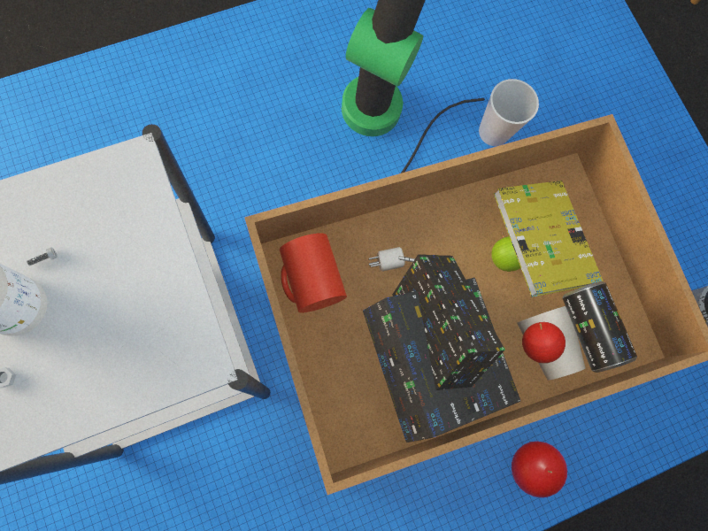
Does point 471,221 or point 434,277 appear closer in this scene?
point 434,277

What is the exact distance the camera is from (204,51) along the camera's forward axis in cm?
107.7

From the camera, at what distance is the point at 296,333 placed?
3.187 feet

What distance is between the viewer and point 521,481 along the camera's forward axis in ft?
2.94

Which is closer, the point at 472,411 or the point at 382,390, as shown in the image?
the point at 472,411

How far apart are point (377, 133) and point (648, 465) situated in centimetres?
69.2

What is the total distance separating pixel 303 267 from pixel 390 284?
17.0 centimetres

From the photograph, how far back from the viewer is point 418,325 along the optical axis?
870mm

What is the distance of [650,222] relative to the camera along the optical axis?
0.94m

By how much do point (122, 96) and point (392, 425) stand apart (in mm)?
707

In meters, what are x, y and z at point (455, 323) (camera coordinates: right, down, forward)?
(0.135, 0.077, 0.817)

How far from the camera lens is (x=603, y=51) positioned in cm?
114.0

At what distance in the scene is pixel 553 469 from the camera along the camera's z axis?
0.88 meters

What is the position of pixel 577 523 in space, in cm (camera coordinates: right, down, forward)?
(54.0, 62.4, 148.4)

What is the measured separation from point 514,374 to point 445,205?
30.0cm

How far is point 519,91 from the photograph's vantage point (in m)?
1.01

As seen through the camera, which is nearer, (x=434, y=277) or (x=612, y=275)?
(x=434, y=277)
